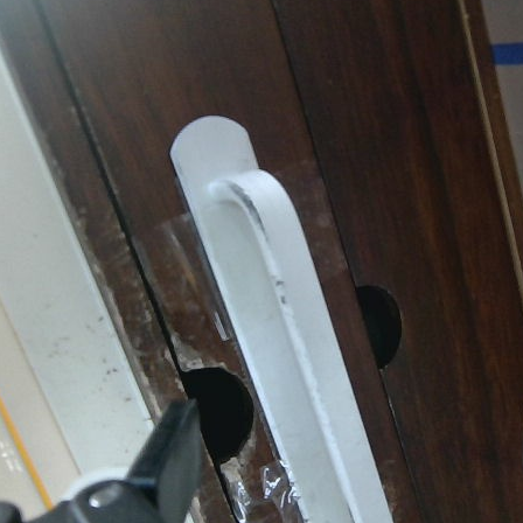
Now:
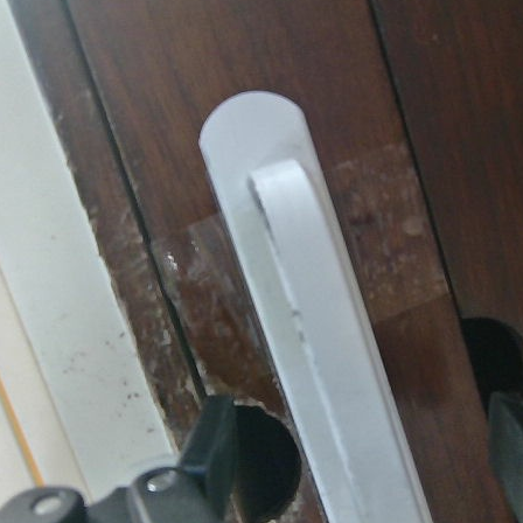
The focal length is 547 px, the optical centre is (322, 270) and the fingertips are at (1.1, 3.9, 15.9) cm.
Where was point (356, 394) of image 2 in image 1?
[322, 337]
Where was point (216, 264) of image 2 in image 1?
[185, 254]
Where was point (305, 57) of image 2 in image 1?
[244, 91]
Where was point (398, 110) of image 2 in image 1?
[309, 134]
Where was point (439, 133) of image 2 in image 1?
[336, 152]
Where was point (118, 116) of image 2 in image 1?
[100, 130]
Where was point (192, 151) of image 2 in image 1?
[162, 162]
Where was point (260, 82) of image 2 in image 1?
[213, 108]
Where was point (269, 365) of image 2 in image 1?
[228, 333]
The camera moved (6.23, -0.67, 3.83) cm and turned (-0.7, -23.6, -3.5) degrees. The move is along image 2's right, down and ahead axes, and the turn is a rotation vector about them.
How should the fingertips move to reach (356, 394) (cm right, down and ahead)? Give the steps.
In image 1: (322, 337)
Lens distortion: small
With the camera's turn undone = (322, 337) rotated by (0.7, 23.6, 3.5) degrees = (556, 343)
Disparity in x = 556 - 356 = 200 px
Pixels from centre = 556 - 322 = 234 px
Depth = (focal length * move right - pixels from centre * move ahead) / disparity = (547 * 6.23 - 234 * 3.83) / 200 = (3407.81 - 896.22) / 200 = 2511.59 / 200 = 12.6 cm
Right of the camera = (x - centre x) * depth / focal length = (356 - 322) * 12.6 / 547 = 0.8 cm
Down from the camera = (y - centre y) * depth / focal length = (394 - 270) * 12.6 / 547 = 2.9 cm
From the fingertips = (right, down, depth) - fingertips = (0.8, 2.9, 12.6) - (1.1, 3.9, 15.9) = (-0.3, -1.0, -3.3) cm
Between the fingers? maybe
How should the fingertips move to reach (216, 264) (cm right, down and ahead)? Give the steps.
In image 1: (185, 254)
Lens distortion: small
With the camera's turn undone = (185, 254) rotated by (0.7, 23.6, 3.5) degrees = (415, 246)
Disparity in x = 415 - 216 = 199 px
Pixels from centre = 415 - 322 = 93 px
Depth = (focal length * move right - pixels from centre * move ahead) / disparity = (547 * 6.23 - 93 * 3.83) / 199 = (3407.81 - 356.19) / 199 = 3051.62 / 199 = 15.3 cm
Right of the camera = (x - centre x) * depth / focal length = (216 - 322) * 15.3 / 547 = -3.0 cm
Down from the camera = (y - centre y) * depth / focal length = (264 - 270) * 15.3 / 547 = -0.2 cm
From the fingertips = (right, down, depth) - fingertips = (-3.0, -0.2, 15.3) - (1.1, 3.9, 15.9) = (-4.1, -4.1, -0.6) cm
Between the fingers? no
